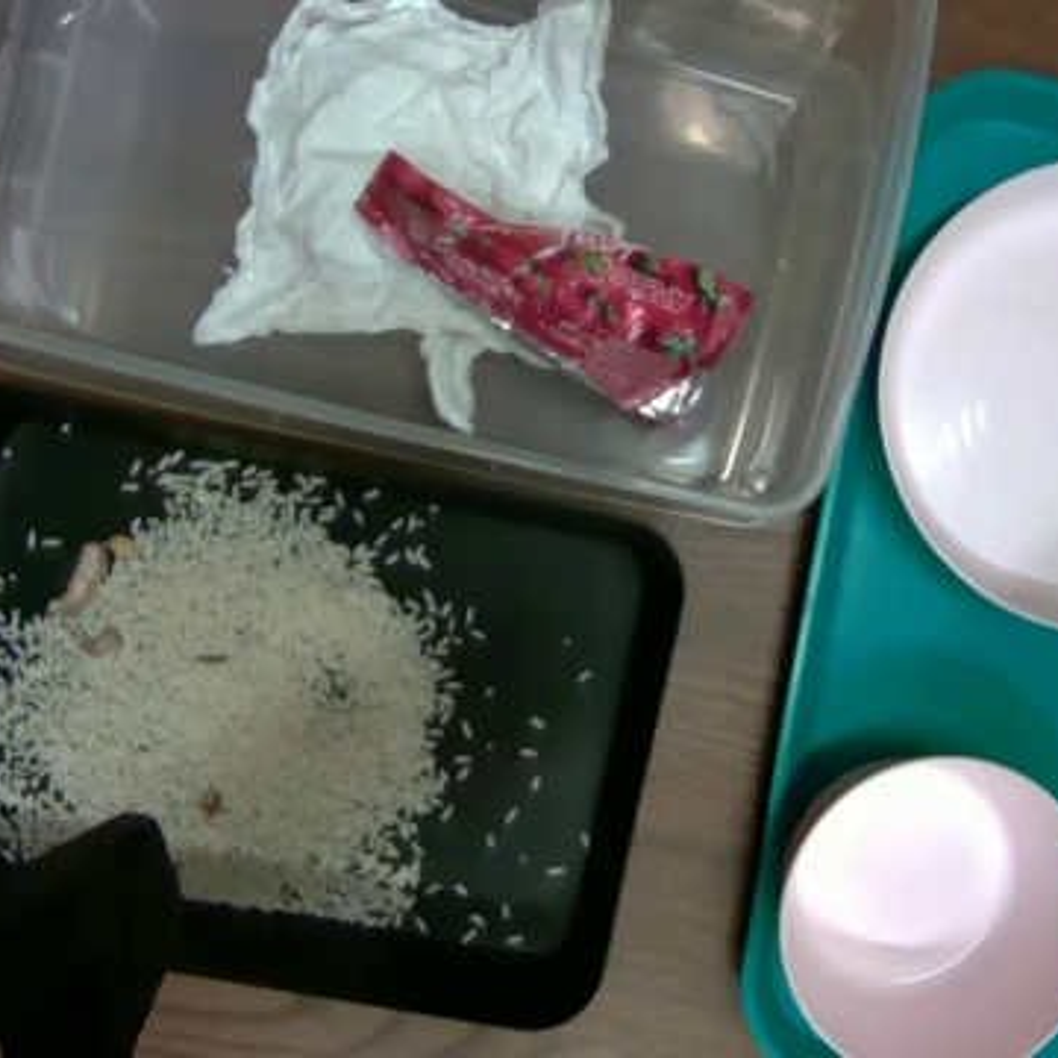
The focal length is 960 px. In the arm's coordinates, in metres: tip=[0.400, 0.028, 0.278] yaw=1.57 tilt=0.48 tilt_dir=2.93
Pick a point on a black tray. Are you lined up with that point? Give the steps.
Black tray: at (568, 577)
Spot straight below the gripper: (555, 627)
Gap right in the image ≈ 0.005 m
Gap up in the image ≈ 0.019 m
Image right, in the arm's axes = (cos(yaw), sin(yaw)) = (cos(1.57), sin(1.57)) = (0.001, 1.000)
Image up, in the arm's axes = (-sin(yaw), cos(yaw)) = (-1.000, 0.001)
Move = gap right * image right + gap up * image up = 0.005 * (0.001, 1.000) + 0.019 * (-1.000, 0.001) = (-0.019, 0.005) m
Goal = tip + move = (0.400, 0.028) + (-0.019, 0.005) = (0.381, 0.033) m
Length of the move = sqrt((-0.019)^2 + 0.005^2) = 0.01965 m
Lined up (within 0.02 m)? 0.01965 < 0.02, so yes
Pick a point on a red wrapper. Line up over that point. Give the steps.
Red wrapper: at (627, 312)
Spot straight below the gripper: (555, 627)
Gap right in the image ≈ 0.023 m
Gap up in the image ≈ 0.114 m
Image right, in the arm's axes = (cos(yaw), sin(yaw)) = (cos(1.57), sin(1.57)) = (0.001, 1.000)
Image up, in the arm's axes = (-sin(yaw), cos(yaw)) = (-1.000, 0.001)
Move = gap right * image right + gap up * image up = 0.023 * (0.001, 1.000) + 0.114 * (-1.000, 0.001) = (-0.114, 0.023) m
Goal = tip + move = (0.400, 0.028) + (-0.114, 0.023) = (0.286, 0.051) m
Length of the move = sqrt((-0.114)^2 + 0.023^2) = 0.116 m
Lined up before moving (within 0.02 m)? 0.116 >= 0.02, so no
